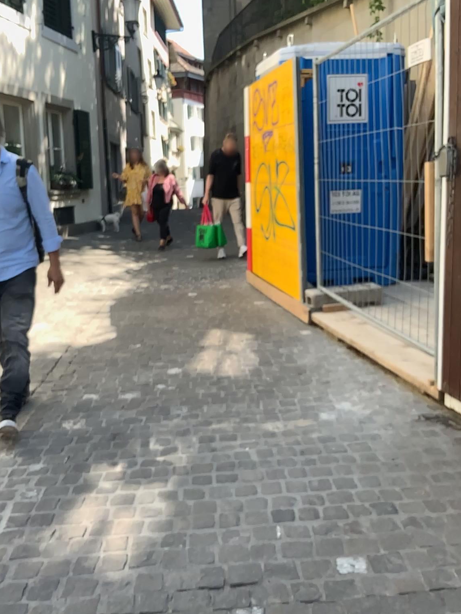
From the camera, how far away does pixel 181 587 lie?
2094 mm

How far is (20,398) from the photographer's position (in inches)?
138

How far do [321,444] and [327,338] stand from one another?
6.31ft

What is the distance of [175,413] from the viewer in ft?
11.7

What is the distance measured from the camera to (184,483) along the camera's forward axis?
9.09 ft

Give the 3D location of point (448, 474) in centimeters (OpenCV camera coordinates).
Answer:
(91, 70, 272)

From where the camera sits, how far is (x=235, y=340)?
498 cm

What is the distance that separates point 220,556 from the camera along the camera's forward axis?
2240mm

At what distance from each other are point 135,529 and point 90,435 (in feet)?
3.22

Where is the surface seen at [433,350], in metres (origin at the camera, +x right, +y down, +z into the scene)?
(1.22, 0.26, 3.95)

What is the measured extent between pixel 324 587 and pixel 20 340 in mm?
2123

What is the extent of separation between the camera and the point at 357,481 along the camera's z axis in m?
2.71

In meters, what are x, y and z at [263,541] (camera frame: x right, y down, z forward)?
(0.12, 0.83, 2.32)

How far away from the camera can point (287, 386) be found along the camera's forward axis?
12.9 ft

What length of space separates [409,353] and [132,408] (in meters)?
1.76

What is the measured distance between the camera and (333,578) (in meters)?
2.10
